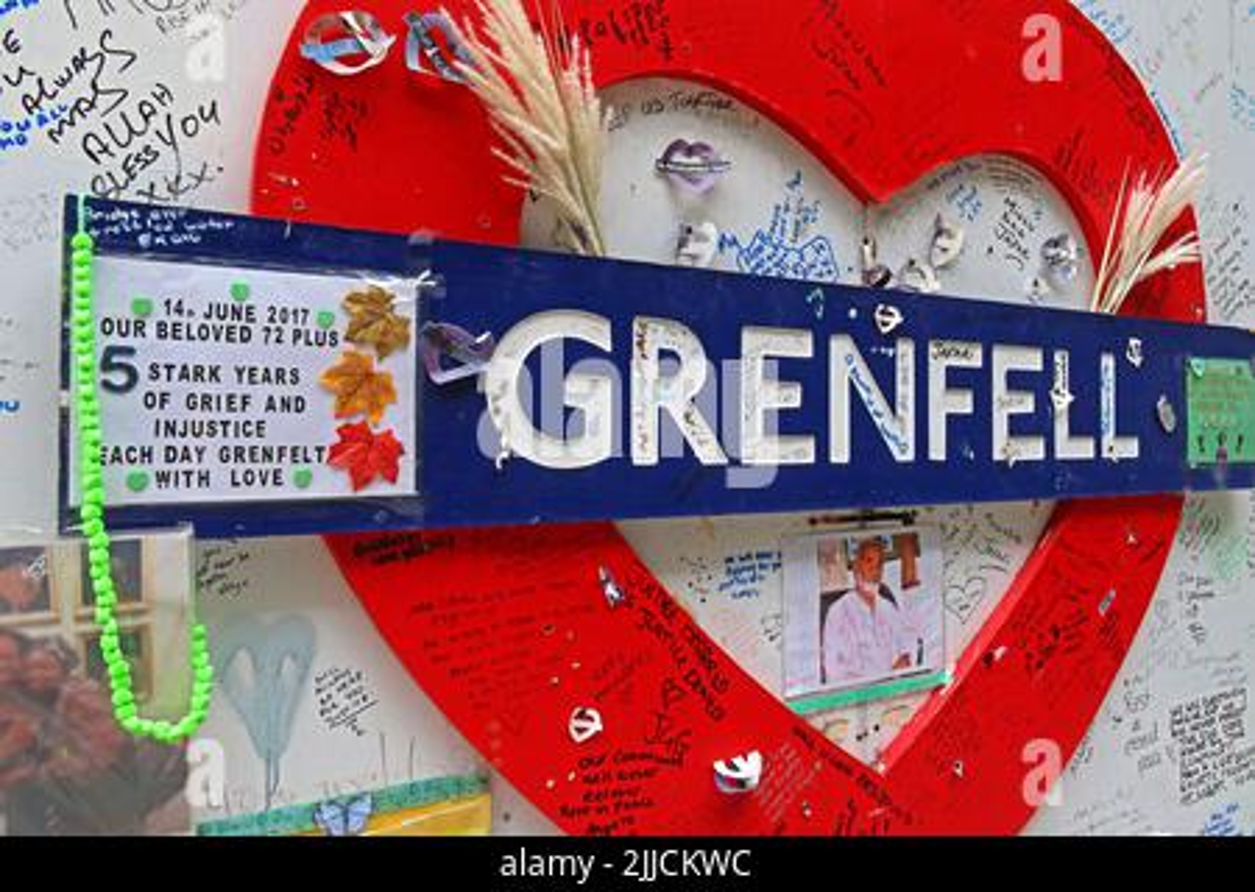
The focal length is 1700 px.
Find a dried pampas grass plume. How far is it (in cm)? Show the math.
Position in the image: (1147, 232)
Edge pixels: (1100, 310), (1197, 154)
Size in pixels = √((1197 - 1100)² + (310 - 154)²) = 184 px
True size ≈ 26.0 cm
Distance from the camera = focal length × true size / size in pixels = 1700 × 26.0 / 184 = 240.2 cm
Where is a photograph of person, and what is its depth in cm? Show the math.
Position in the image: (860, 609)
Edge pixels: (787, 678), (930, 544)
Size in pixels = √((930 - 787)² + (678 - 544)²) = 196 px
True size ≈ 24.4 cm
Distance from the camera = focal length × true size / size in pixels = 1700 × 24.4 / 196 = 211.6 cm
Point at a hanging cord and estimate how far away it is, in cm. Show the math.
Position in the image: (99, 528)
Edge pixels: (82, 199), (160, 740)
Size in pixels = √((160 - 82)² + (740 - 199)²) = 547 px
True size ≈ 48.7 cm
Distance from the camera = focal length × true size / size in pixels = 1700 × 48.7 / 547 = 151.4 cm
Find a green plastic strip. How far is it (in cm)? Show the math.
Position in the image: (871, 692)
Edge pixels: (793, 709), (952, 675)
Size in pixels = √((952 - 793)² + (709 - 675)²) = 163 px
True size ≈ 19.9 cm
Distance from the camera = focal length × true size / size in pixels = 1700 × 19.9 / 163 = 207.5 cm
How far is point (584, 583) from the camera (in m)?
1.84
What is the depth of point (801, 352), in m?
1.95
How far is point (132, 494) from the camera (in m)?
1.54
